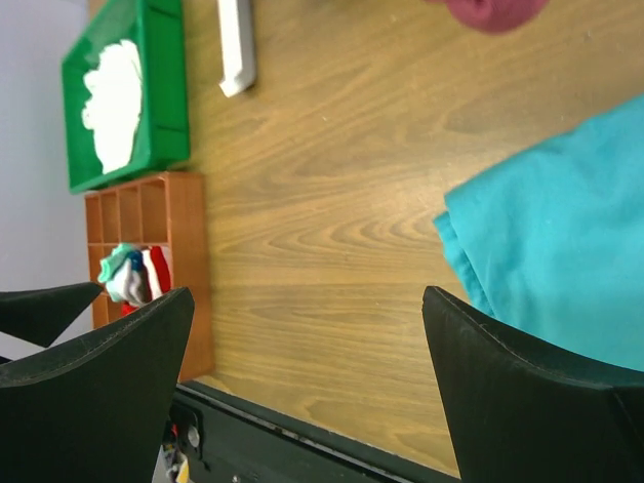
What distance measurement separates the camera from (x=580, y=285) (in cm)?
20.8

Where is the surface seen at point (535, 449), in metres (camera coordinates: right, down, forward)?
(0.038, 0.037, 0.070)

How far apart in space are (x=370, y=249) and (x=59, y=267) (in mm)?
717

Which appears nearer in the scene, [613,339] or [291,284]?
[613,339]

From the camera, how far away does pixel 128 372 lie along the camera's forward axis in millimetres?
99

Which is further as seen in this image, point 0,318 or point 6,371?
point 0,318

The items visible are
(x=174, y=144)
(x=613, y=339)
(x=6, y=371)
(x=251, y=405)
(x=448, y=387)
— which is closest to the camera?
(x=6, y=371)

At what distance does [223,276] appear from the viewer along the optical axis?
1.642 ft

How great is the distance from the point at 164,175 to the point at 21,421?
1.506 feet

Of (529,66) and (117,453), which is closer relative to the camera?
(117,453)

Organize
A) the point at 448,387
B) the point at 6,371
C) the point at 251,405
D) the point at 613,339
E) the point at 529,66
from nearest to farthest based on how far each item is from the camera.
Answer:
the point at 6,371, the point at 448,387, the point at 613,339, the point at 529,66, the point at 251,405

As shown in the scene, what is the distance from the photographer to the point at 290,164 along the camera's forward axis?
0.40m

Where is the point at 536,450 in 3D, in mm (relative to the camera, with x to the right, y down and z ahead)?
(38, 37, 70)

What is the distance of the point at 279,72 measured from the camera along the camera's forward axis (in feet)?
1.33

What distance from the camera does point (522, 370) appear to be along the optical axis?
7.4 cm

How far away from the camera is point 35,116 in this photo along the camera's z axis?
0.77 metres

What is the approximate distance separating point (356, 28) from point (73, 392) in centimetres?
33.8

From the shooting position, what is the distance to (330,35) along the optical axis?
13.93 inches

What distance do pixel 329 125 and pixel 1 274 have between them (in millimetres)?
710

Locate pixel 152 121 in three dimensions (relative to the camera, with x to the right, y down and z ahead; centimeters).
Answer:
(-20.7, -14.7, 49.0)

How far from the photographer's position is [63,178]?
0.80 metres

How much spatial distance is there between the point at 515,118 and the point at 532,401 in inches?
8.86

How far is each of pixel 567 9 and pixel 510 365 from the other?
9.44 inches
